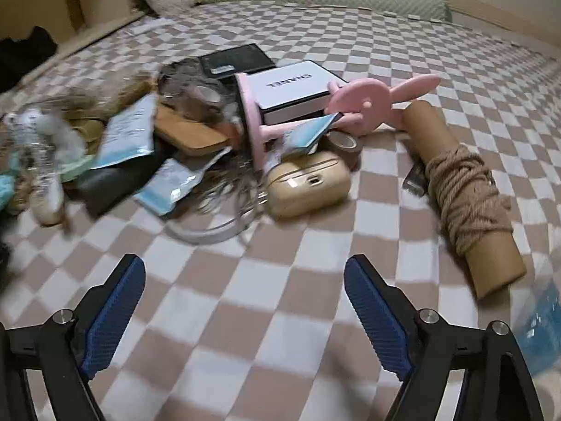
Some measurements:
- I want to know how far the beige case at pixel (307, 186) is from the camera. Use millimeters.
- 215 mm
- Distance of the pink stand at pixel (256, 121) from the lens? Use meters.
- 0.226 m
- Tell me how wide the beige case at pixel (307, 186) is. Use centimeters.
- 4.6 cm
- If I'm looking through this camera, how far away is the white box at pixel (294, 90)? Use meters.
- 0.294 m
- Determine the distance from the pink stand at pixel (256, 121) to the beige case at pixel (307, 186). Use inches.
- 2.6 in
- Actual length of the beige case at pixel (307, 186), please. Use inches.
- 2.8 in
